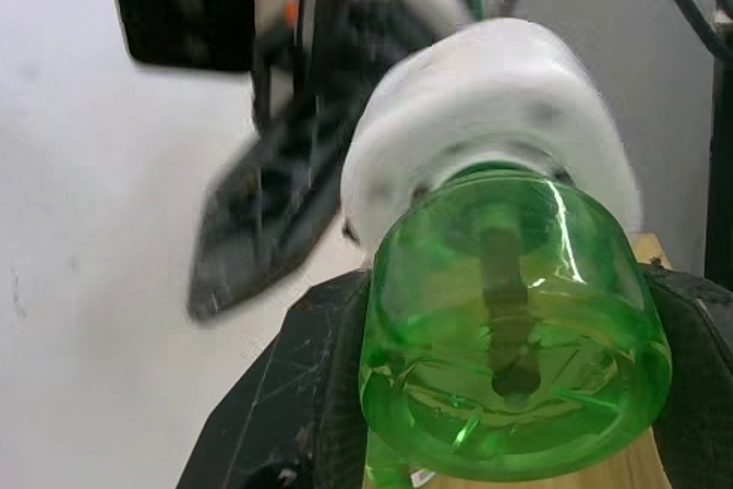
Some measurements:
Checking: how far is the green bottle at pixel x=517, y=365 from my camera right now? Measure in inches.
3.0 inches
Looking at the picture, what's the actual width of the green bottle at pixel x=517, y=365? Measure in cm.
4.0 centimetres
